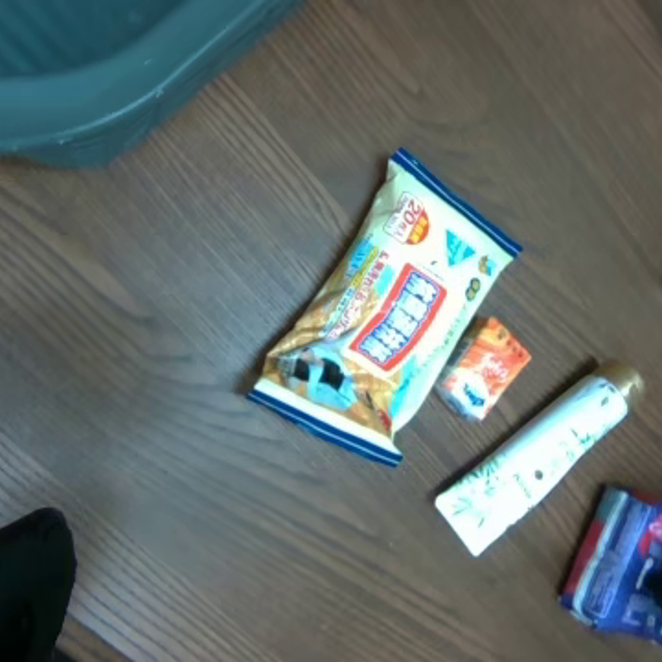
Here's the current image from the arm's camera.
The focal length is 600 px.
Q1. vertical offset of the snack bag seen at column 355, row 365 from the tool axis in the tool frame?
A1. down: 15.4 cm

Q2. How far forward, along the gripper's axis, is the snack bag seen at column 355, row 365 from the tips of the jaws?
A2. 33.4 cm

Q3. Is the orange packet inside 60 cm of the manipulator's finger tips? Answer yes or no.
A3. yes

